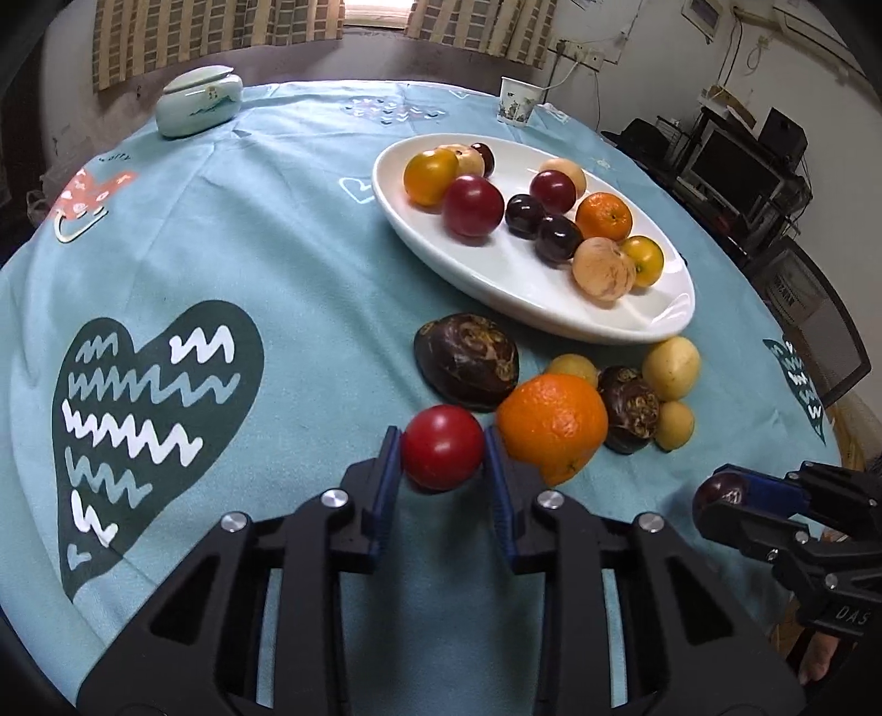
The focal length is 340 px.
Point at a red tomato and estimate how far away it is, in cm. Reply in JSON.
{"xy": [442, 443], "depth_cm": 10.6}
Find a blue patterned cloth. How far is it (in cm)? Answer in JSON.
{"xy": [203, 356], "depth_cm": 13.1}
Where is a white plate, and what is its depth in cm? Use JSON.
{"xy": [500, 272], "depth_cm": 19.7}
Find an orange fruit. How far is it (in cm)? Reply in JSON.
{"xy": [552, 423], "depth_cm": 10.5}
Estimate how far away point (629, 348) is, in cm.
18.9
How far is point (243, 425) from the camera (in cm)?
11.8
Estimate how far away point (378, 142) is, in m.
0.309
